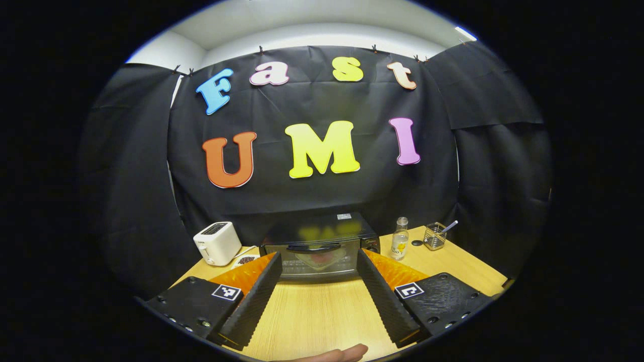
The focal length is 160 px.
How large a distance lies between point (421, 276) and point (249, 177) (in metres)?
0.76

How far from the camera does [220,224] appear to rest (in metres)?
0.62

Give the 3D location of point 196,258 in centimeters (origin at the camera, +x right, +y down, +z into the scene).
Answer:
(-75.3, 52.6, 63.1)

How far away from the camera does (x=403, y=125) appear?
2.365 feet

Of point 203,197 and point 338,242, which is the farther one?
point 203,197

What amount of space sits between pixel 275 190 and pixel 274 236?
333 millimetres

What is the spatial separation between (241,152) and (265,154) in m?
0.12

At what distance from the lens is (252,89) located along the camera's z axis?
26.61 inches

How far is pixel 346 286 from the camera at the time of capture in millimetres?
396

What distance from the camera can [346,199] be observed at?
759mm

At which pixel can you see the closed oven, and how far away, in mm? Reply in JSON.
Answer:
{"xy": [318, 249], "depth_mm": 358}

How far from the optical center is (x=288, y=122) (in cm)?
72.6

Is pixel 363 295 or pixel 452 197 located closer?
pixel 363 295

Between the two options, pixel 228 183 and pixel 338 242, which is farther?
pixel 228 183

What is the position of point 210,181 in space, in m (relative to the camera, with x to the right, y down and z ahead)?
(-0.564, 0.001, 0.677)

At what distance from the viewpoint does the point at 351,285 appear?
399mm

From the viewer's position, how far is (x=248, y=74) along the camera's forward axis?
2.164ft

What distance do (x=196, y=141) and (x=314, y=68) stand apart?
0.80 meters
